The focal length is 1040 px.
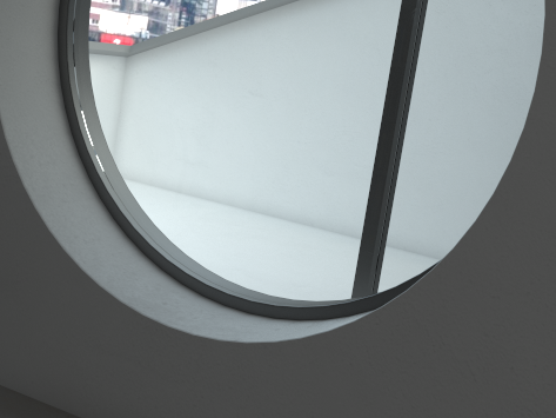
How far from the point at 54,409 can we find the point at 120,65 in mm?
20620

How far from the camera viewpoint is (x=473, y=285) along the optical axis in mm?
2128

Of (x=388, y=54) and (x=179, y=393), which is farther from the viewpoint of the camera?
(x=388, y=54)

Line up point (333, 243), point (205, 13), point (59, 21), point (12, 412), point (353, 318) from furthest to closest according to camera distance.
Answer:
point (205, 13)
point (333, 243)
point (59, 21)
point (12, 412)
point (353, 318)

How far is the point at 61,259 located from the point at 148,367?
37cm

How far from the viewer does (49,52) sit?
9.61 feet

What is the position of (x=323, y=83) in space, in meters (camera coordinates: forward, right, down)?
(22.64, 1.00, -2.75)

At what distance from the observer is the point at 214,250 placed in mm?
21709

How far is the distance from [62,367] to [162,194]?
66.1 feet

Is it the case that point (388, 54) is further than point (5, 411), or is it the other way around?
point (388, 54)

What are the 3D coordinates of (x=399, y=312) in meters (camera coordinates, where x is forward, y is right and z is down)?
(2.21, 0.26, 0.22)

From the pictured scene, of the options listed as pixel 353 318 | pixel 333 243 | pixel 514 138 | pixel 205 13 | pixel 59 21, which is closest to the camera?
pixel 353 318

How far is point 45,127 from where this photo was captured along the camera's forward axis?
2865mm

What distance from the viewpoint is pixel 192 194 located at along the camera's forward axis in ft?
75.2

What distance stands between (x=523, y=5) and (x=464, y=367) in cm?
3777

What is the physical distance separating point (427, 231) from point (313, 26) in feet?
59.1

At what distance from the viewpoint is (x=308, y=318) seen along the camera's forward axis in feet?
8.59

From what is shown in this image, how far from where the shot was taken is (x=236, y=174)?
2289 centimetres

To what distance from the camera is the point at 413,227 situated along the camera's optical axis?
39.3 metres

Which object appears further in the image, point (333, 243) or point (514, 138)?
point (514, 138)

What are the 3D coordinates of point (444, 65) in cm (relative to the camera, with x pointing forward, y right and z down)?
(3894, 627, -539)

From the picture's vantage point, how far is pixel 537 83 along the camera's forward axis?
2.03 m

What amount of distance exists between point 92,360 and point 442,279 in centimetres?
96
